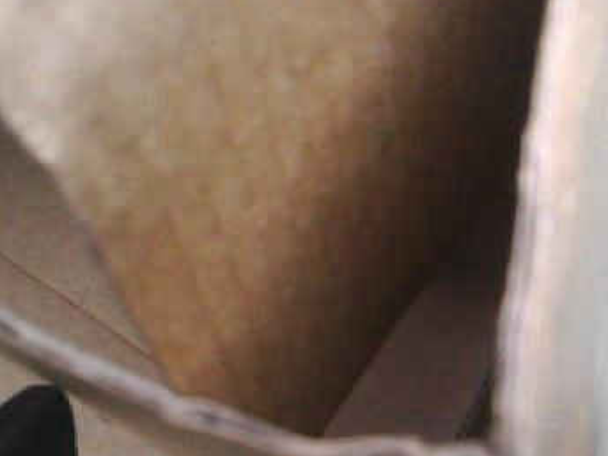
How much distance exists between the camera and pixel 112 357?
28.3 centimetres

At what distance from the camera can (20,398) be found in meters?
0.114

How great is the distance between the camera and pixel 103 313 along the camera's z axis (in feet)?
0.957

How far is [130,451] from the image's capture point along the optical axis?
26.4cm

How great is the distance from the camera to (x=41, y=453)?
10.9cm

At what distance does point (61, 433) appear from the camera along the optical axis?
0.380 feet
